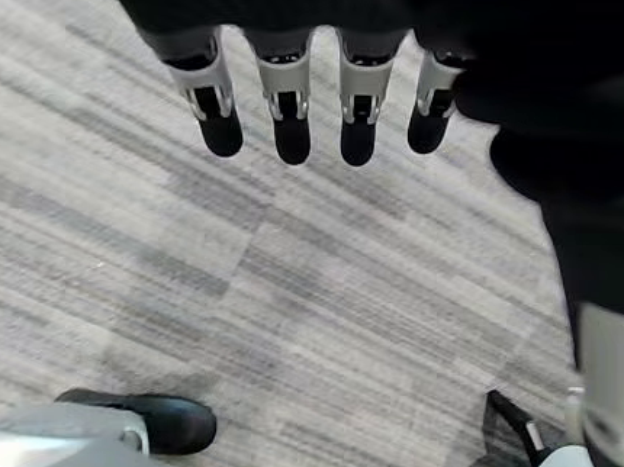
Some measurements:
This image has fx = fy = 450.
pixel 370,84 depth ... 0.145m
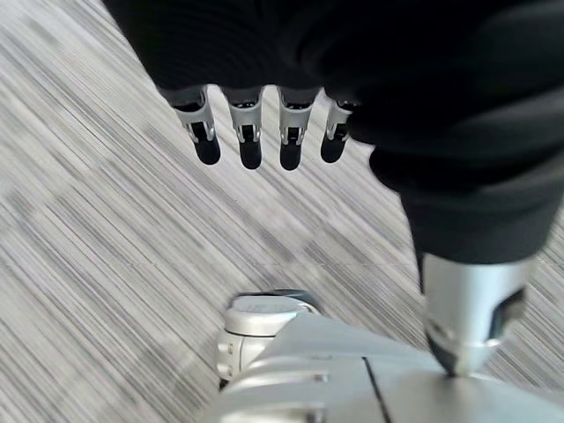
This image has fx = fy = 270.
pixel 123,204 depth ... 0.615m
